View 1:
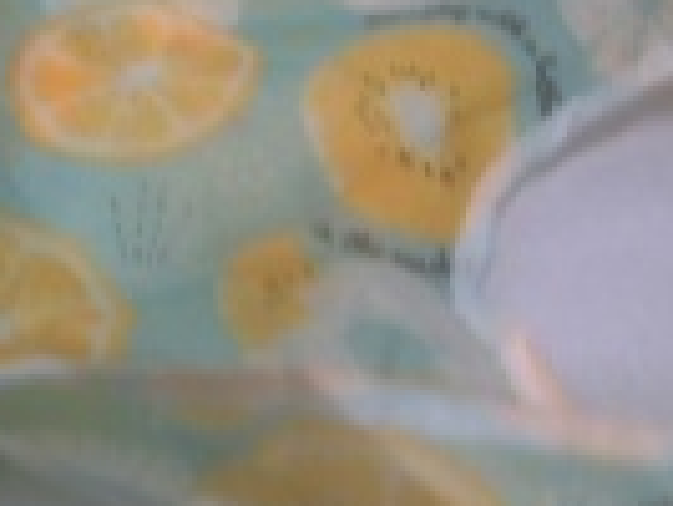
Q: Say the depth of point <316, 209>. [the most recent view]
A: Around 207 mm.
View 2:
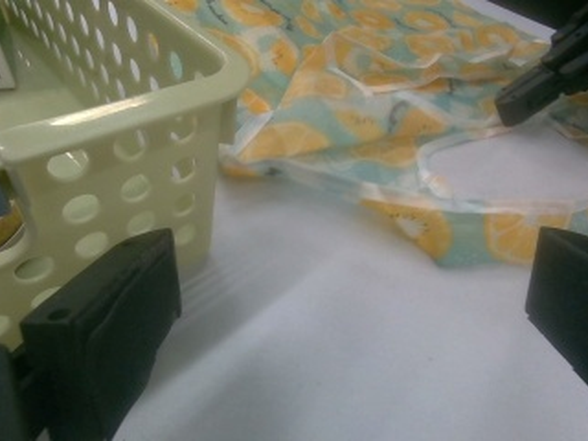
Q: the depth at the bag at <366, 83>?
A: Around 276 mm.
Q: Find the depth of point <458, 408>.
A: Around 137 mm.
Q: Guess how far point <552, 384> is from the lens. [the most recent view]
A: Around 149 mm.
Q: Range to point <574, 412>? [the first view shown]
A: Around 209 mm.
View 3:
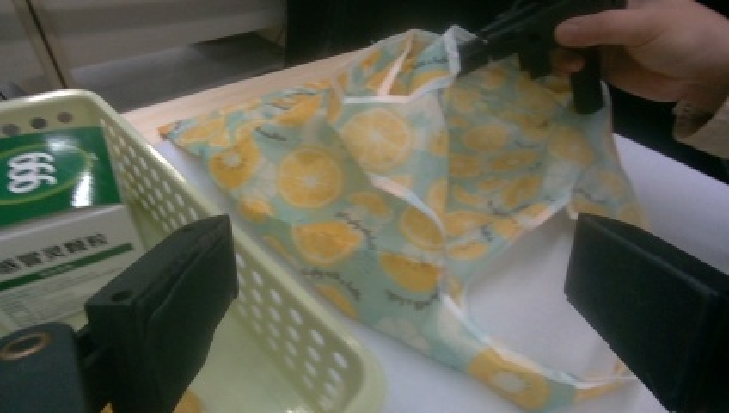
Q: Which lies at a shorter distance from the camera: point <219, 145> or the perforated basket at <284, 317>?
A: The perforated basket at <284, 317>.
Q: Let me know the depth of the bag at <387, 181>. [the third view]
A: Around 251 mm.
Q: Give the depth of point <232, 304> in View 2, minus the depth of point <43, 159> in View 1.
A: -51 mm.
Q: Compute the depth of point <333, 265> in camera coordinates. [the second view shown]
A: Around 172 mm.
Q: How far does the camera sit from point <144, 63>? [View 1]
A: Around 222 mm.
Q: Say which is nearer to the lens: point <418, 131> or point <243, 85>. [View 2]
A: Point <243, 85>.
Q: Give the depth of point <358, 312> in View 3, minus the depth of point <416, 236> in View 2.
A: 63 mm.
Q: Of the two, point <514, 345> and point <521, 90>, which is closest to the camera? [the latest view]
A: Point <514, 345>.
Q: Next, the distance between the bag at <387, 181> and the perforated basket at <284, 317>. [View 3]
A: Around 111 mm.
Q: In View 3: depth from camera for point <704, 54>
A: Around 260 mm.
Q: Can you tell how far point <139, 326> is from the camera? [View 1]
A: Around 184 mm.
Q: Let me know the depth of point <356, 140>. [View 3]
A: Around 267 mm.
